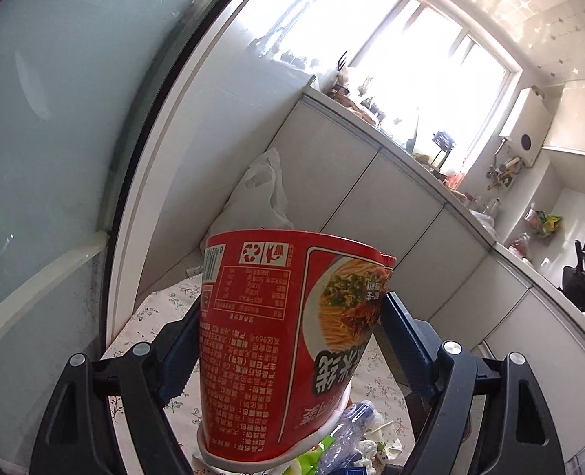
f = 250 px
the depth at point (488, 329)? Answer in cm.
roughly 78.1 cm
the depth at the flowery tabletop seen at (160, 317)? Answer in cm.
roughly 36.1 cm
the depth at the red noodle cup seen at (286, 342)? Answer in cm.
roughly 7.9 cm
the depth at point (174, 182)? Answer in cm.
roughly 51.3 cm
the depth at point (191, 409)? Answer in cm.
roughly 26.7 cm
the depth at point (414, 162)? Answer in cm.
roughly 96.4 cm
